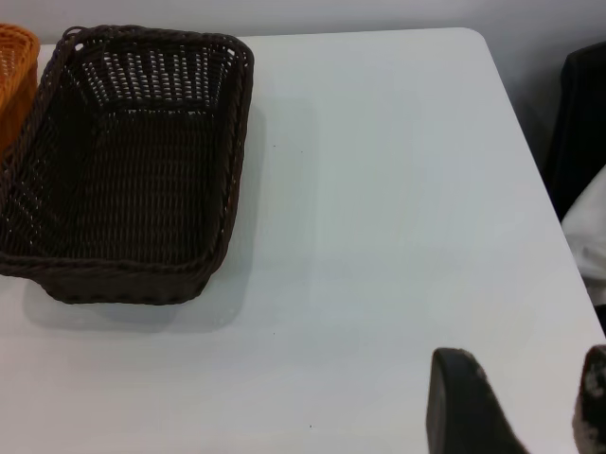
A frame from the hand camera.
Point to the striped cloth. This image doesn't seem to have a striped cloth in it.
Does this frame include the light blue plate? no
